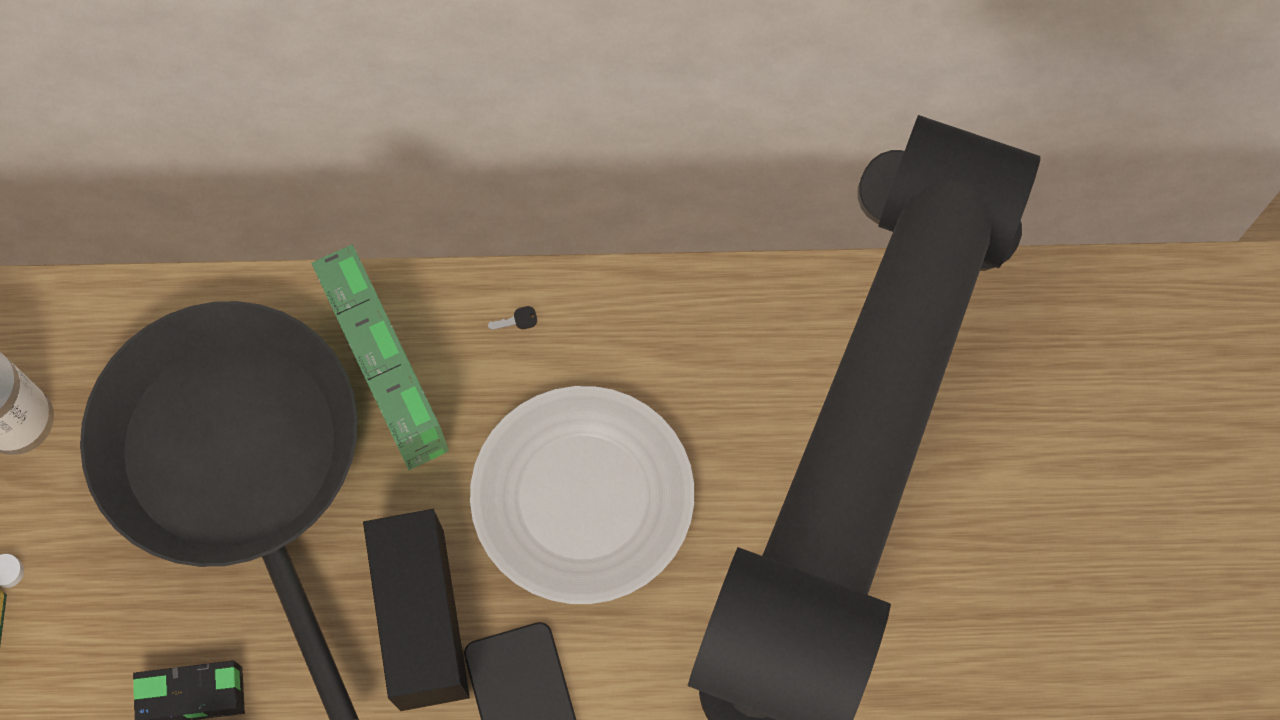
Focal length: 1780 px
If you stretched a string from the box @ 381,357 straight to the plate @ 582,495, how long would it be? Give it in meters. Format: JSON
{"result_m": 0.21}
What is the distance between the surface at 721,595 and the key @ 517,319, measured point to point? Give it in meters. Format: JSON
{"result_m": 0.79}
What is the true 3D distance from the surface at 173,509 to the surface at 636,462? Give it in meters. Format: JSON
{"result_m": 0.41}
